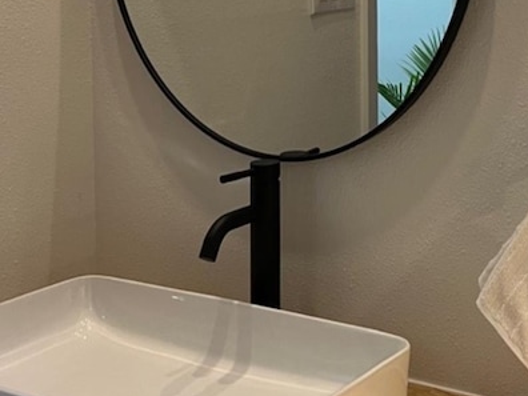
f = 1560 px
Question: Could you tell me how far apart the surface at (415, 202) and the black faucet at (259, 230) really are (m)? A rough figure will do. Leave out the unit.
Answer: 0.2

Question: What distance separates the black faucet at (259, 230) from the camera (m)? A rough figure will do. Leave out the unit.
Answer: 1.9

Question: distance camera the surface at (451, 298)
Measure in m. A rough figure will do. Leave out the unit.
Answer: 1.9

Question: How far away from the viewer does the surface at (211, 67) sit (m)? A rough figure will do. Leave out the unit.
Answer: 2.0

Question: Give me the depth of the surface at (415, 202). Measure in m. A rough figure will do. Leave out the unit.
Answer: 1.9

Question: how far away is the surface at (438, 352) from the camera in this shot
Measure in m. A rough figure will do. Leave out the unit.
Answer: 1.9

